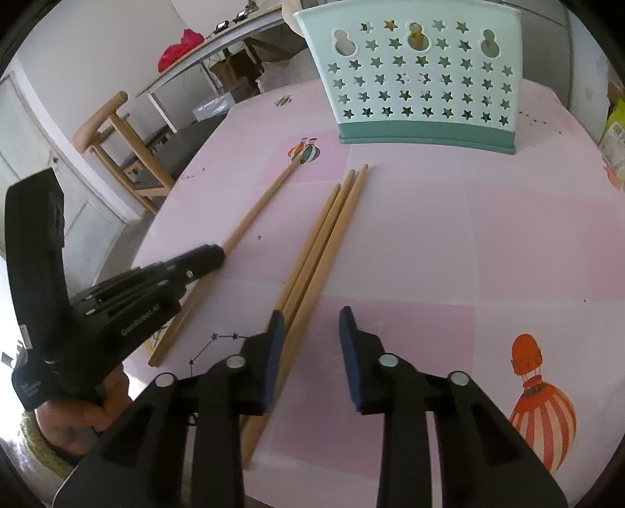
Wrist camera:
Prompt: Identify the one closer to the camera: the surface at (292, 338) or the surface at (242, 126).
Response: surface at (292, 338)

Prompt: the depth at the surface at (422, 124), in centimetres? Leave out the unit.
Response: 17

Prompt: Which one's further back, the surface at (178, 309) or the surface at (405, 115)?
Response: surface at (405, 115)

Prompt: How far away does the surface at (331, 439) sit from the point where this was shot, in centimetres? Leave out the unit.
Response: 10

